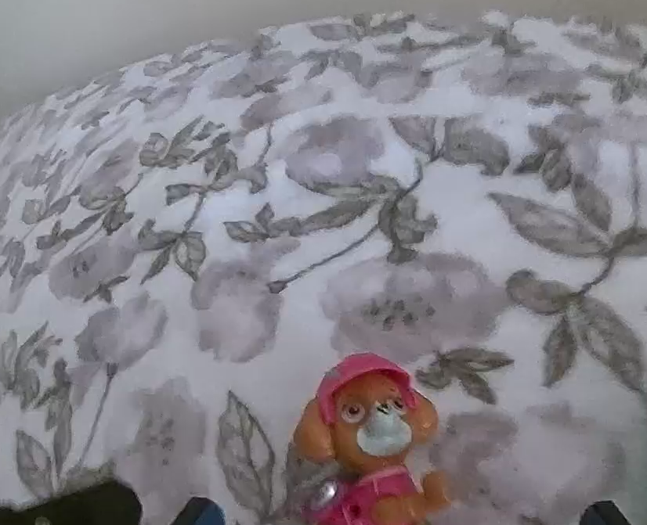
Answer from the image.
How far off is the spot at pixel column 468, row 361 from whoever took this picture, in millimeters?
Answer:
That's 176 mm.
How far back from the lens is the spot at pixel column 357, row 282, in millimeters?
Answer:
215 mm or so.
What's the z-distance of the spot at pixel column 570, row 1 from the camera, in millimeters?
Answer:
About 333 mm.
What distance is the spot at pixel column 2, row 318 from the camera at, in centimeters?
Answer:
I'd say 31.0 cm.
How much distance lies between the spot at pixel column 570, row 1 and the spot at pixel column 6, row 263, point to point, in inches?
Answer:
roughly 20.6 in
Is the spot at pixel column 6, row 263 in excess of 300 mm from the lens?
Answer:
yes
